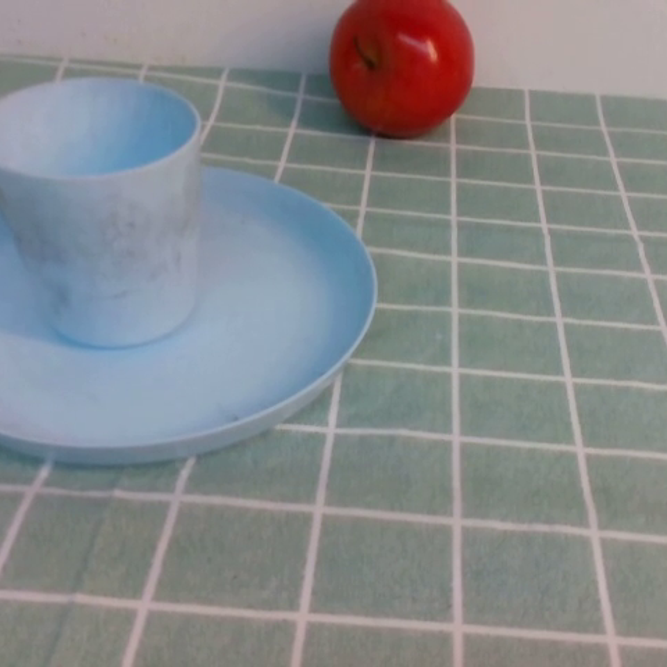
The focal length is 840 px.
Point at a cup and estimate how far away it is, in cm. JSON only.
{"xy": [107, 209], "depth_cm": 29.4}
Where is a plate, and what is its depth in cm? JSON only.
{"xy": [268, 320], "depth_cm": 37.4}
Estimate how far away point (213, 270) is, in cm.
39.6
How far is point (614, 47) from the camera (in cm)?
55.8
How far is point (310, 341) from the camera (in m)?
0.364
